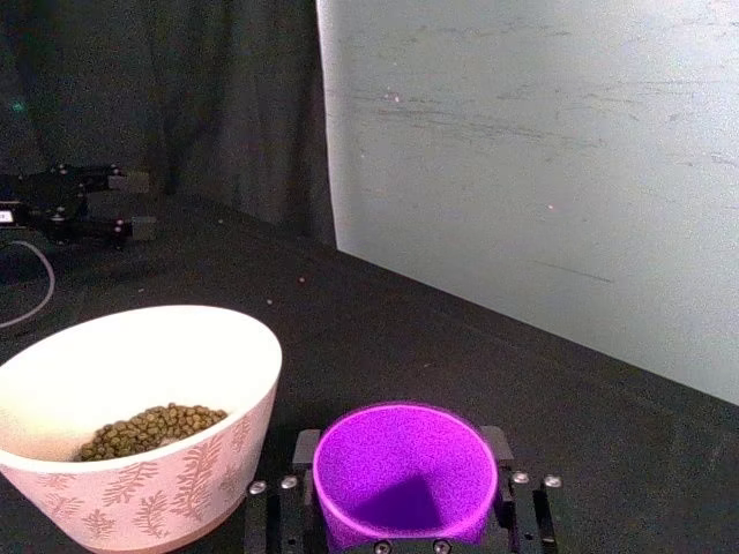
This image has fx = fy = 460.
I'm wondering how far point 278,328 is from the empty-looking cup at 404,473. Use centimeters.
Looks like 27.9 cm.
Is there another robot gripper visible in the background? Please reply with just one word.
Yes
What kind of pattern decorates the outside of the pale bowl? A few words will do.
Pinkish leafy fern-like sprigs
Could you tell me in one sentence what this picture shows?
A robot gripper holds a bright purple cup beside a pale patterned bowl with small greenish-brown pellets in it, on a dark surface with another black gripper in the background.
